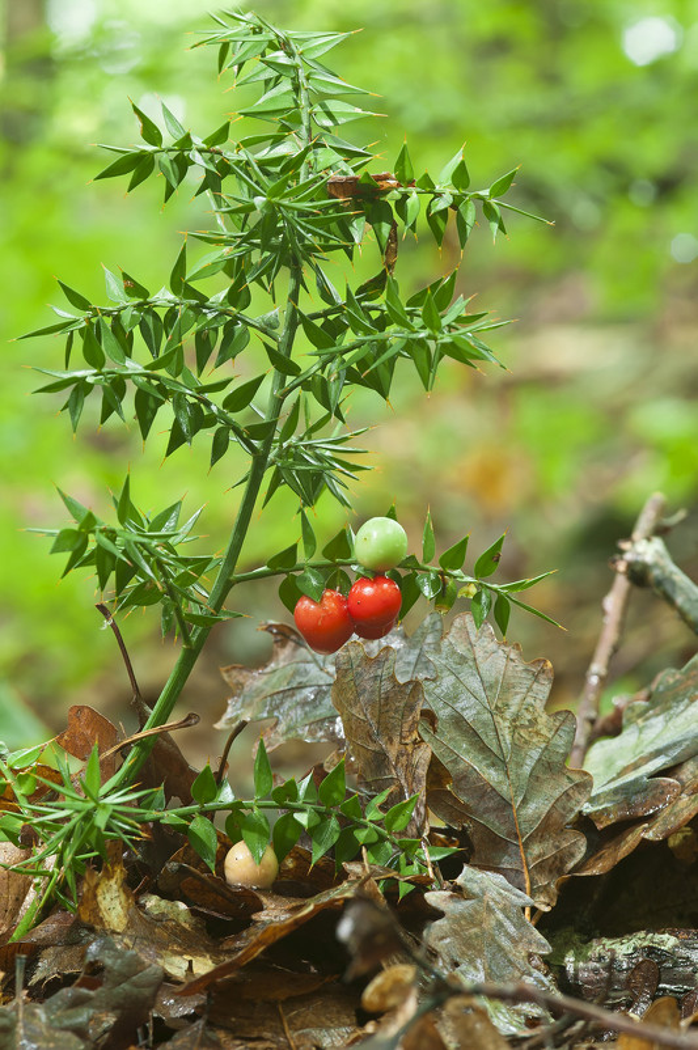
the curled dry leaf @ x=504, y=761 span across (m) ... 0.03
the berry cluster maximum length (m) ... 0.03
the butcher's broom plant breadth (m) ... 0.11
